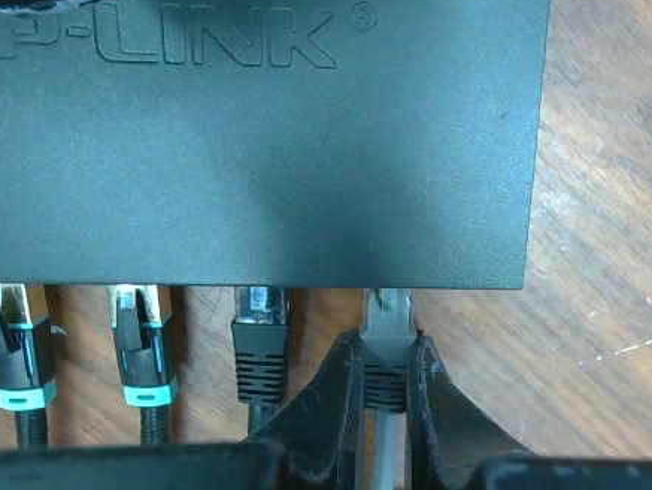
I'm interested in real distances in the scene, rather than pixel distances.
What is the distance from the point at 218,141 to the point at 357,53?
3.2 centimetres

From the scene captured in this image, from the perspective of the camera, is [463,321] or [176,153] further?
[463,321]

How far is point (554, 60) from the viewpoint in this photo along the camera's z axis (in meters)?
0.135

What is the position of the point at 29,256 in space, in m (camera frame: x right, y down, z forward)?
(-0.059, 0.002, 0.124)

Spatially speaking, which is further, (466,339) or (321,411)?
(466,339)

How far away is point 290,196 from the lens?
0.119 m

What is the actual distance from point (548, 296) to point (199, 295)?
90mm

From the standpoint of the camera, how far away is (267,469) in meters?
0.040

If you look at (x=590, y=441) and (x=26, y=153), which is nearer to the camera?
(x=26, y=153)

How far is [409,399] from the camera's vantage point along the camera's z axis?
0.122m

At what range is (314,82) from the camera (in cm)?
11.5

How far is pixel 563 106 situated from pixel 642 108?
0.065 feet

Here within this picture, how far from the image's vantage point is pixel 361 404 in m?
0.118

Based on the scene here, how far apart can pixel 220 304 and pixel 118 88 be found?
5.9cm

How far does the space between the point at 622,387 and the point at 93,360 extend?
0.472 ft

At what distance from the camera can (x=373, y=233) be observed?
0.119 m

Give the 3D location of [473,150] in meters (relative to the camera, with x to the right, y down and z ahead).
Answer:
(0.029, -0.019, 0.115)

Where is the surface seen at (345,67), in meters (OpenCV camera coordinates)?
(0.004, -0.034, 0.114)

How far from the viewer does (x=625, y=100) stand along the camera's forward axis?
0.136m

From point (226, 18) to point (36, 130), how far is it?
42mm

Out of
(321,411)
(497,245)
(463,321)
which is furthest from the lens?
(463,321)

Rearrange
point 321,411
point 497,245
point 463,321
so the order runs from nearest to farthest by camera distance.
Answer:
point 321,411, point 497,245, point 463,321

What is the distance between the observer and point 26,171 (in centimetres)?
12.1
